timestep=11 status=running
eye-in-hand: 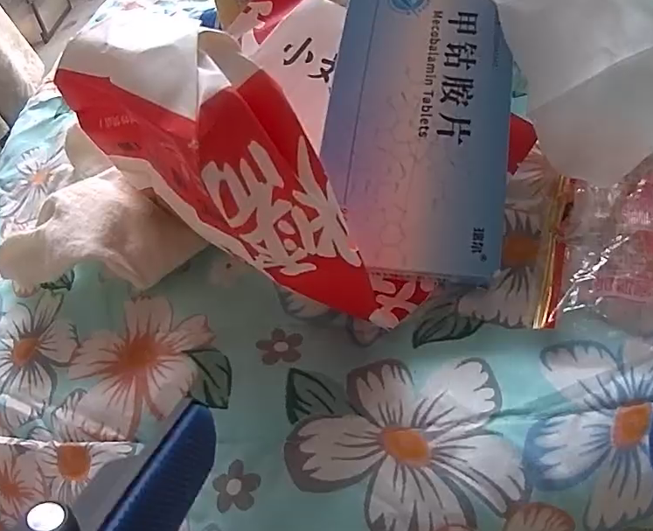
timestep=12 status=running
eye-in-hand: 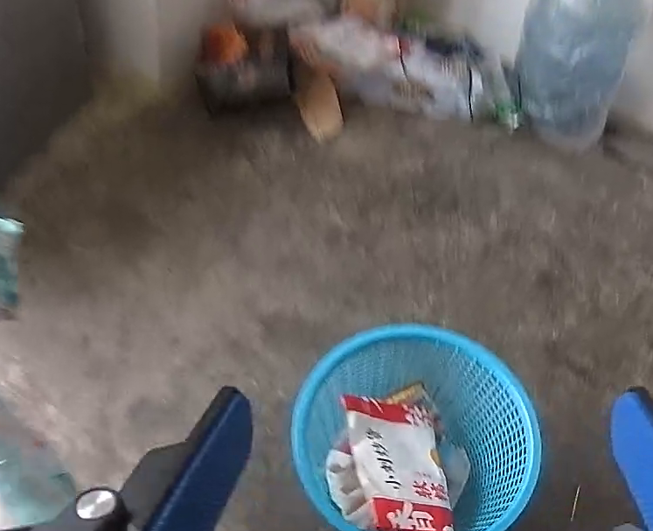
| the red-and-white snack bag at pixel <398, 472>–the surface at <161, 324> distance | 45.5 centimeters. |
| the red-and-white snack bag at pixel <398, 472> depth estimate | 51.8 centimeters. |
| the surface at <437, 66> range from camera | 112.0 centimeters. |
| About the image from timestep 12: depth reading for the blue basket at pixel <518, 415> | 52.2 centimeters. |
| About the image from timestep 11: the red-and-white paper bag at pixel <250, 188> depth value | 15.5 centimeters. |
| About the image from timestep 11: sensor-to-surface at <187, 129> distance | 13.9 centimeters. |
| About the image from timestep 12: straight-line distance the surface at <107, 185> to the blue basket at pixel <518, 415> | 83.2 centimeters. |
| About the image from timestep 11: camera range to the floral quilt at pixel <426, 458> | 16.2 centimeters. |
